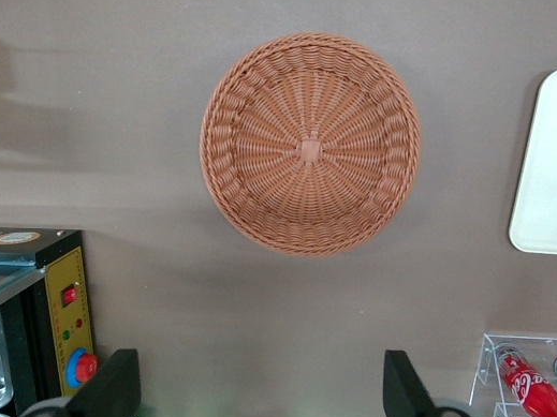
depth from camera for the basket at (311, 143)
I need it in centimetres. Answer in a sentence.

The basket at (311, 143) sits about 59.6 cm away.

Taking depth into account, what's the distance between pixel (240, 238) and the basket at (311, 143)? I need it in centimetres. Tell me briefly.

Somewhere around 18.2 cm.

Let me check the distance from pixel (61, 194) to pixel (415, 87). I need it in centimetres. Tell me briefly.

Roughly 54.9 cm.

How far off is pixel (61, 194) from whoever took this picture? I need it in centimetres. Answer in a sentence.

The camera is 65.0 cm from pixel (61, 194).

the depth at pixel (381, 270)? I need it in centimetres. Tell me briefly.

64.3 cm or so.

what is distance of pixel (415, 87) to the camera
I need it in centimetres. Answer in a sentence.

Its depth is about 57.9 cm.

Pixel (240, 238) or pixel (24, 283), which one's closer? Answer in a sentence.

Pixel (24, 283) is closer.

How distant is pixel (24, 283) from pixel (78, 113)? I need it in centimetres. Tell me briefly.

About 25.3 cm.

